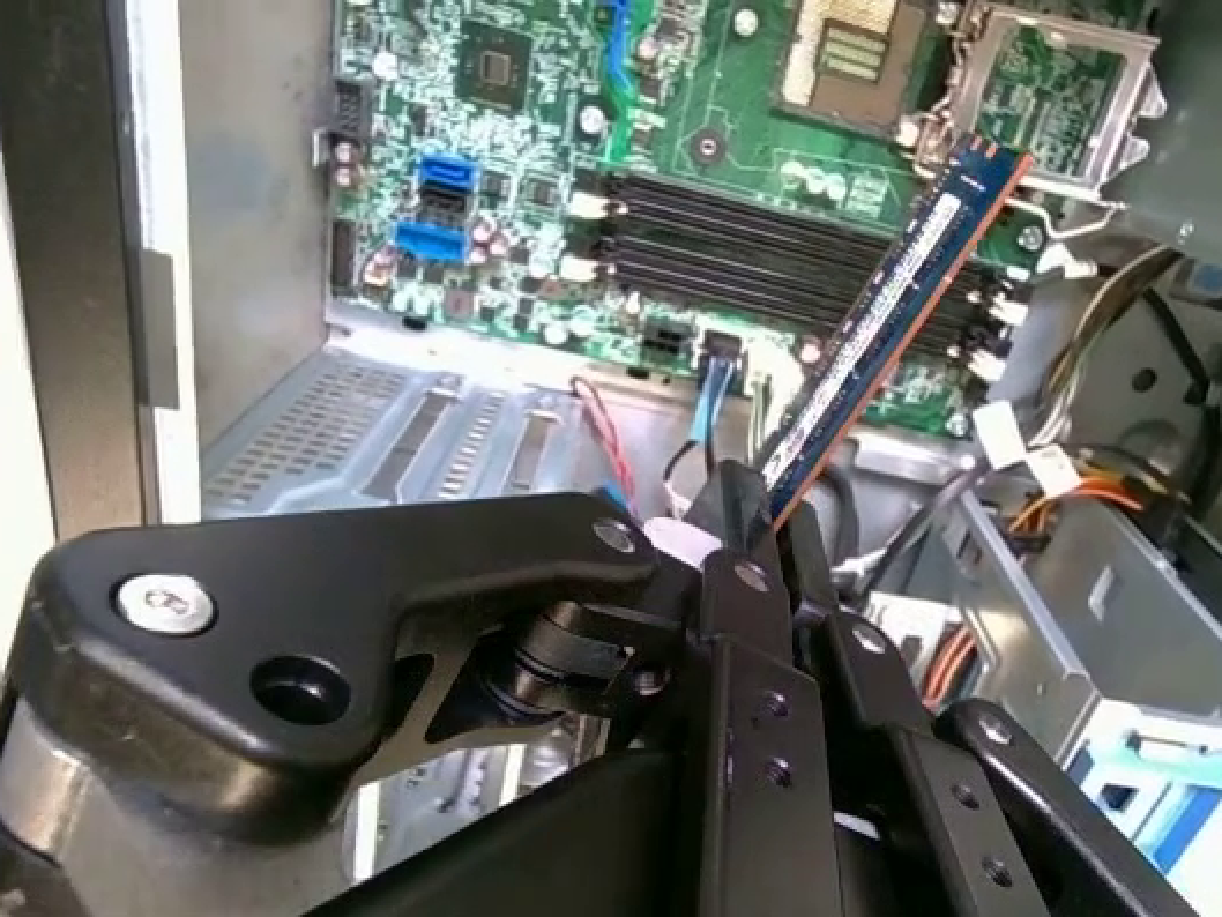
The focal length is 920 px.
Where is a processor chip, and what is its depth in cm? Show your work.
Position in the image: (495, 56)
Edge pixels: (459, 60), (527, 71)
Span in the image = sqrt((527 - 459)**2 + (71 - 60)**2) = 69 px
Actual span ~ 2.2 cm
Depth = focal length * actual span / span in the image = 920 * 2.2 / 69 = 29.3 cm
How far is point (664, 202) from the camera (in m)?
0.308
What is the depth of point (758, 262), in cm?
31.9
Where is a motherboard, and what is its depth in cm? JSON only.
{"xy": [650, 185], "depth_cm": 30.5}
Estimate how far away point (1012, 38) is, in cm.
29.0
